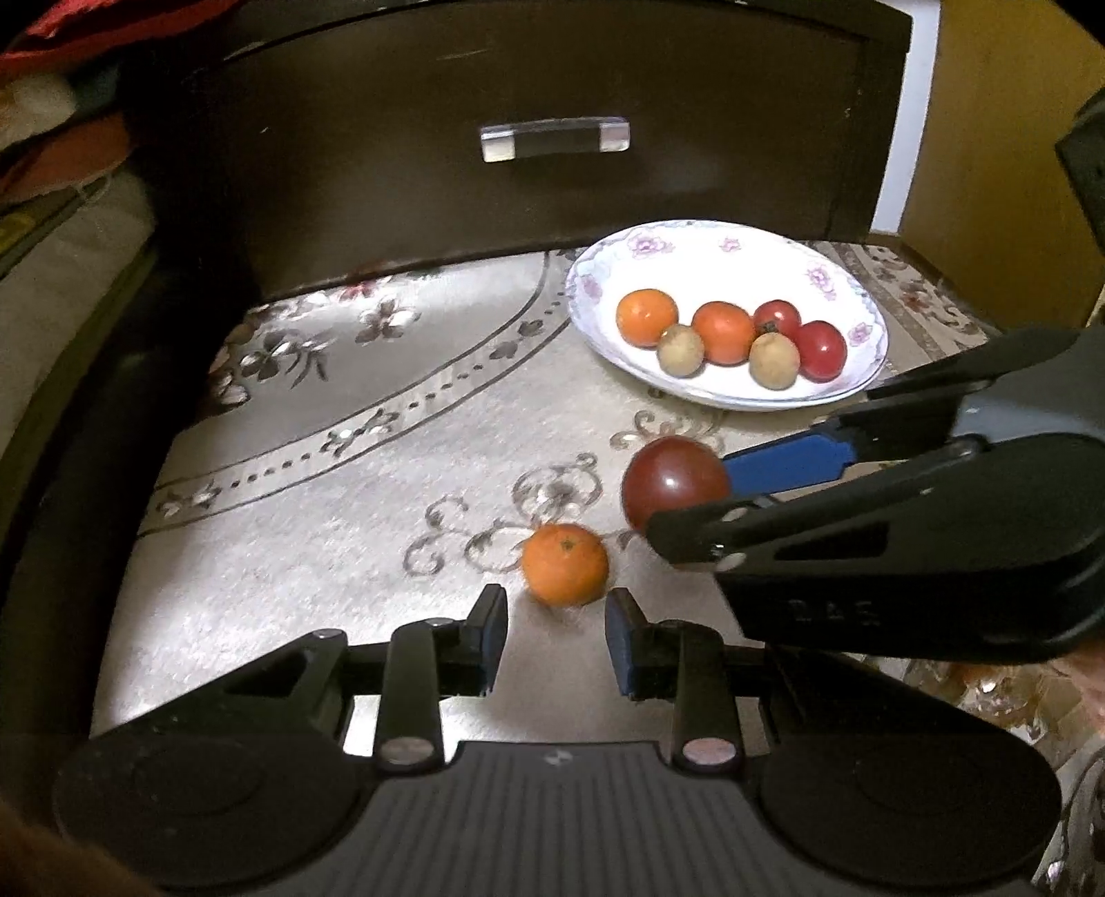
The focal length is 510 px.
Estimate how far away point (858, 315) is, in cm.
25.3
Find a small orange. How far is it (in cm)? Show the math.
Pixel: (565, 564)
Opposite edges: (520, 565), (610, 565)
Apparent span = 610 - 520 = 90 px
Real span ~ 3.1 cm
Depth = focal length * real span / apparent span = 510 * 3.1 / 90 = 17.6 cm
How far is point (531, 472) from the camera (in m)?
0.23
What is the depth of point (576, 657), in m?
0.17
